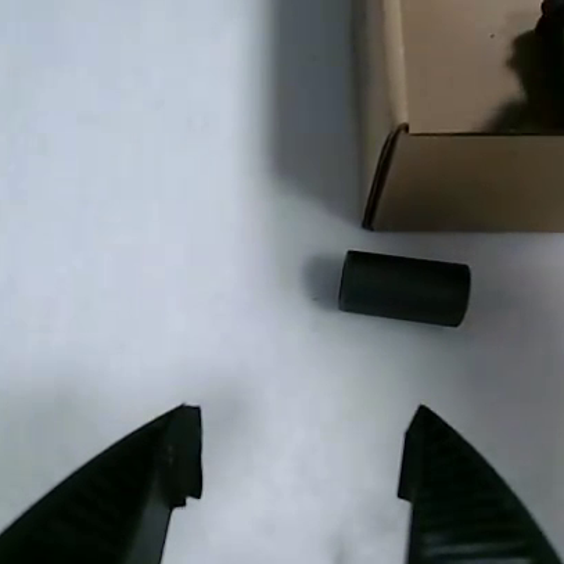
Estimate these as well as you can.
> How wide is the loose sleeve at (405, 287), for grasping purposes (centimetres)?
About 1.8 cm.
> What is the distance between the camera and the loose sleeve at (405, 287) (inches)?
About 7.0 in.
